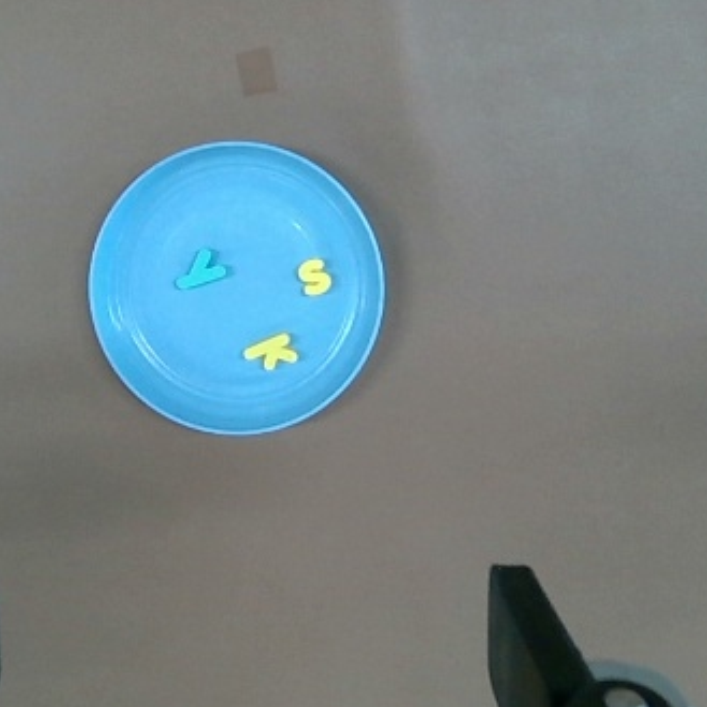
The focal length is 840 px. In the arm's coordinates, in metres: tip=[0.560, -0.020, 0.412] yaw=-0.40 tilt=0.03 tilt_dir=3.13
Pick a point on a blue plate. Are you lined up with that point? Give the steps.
Blue plate: at (237, 261)
Going straight down, the gripper lands at: (304, 298)
Gap right in the image ~ -0.046 m
Gap up in the image ~ 0.026 m
Image right, in the arm's axes = (cos(yaw), sin(yaw)) = (cos(-0.40), sin(-0.40)) = (0.921, -0.389)
Image up, in the arm's axes = (-sin(yaw), cos(yaw)) = (0.389, 0.921)
Move = gap right * image right + gap up * image up = -0.046 * (0.921, -0.389) + 0.026 * (0.389, 0.921) = (-0.032, 0.042) m
New position = tip + move = (0.560, -0.020) + (-0.032, 0.042) = (0.528, 0.022) m
Distance to move = sqrt((-0.032)**2 + 0.042**2) = 0.053 m
Lined up (within 0.02 m)? 0.053 >= 0.02, so no
